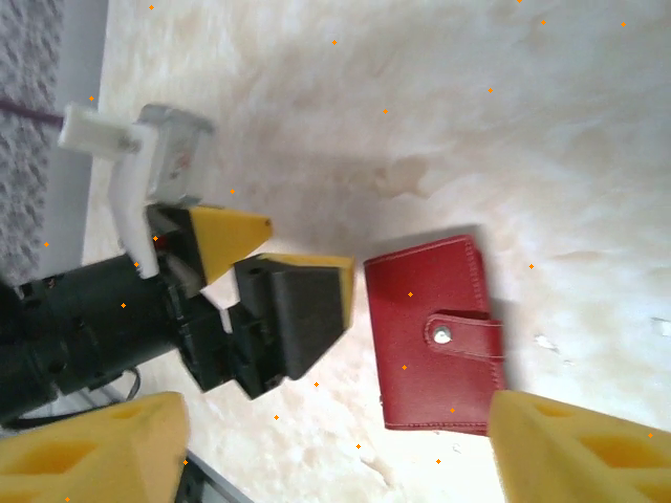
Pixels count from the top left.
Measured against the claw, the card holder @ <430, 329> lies right.
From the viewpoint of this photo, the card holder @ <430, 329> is 23 centimetres away.
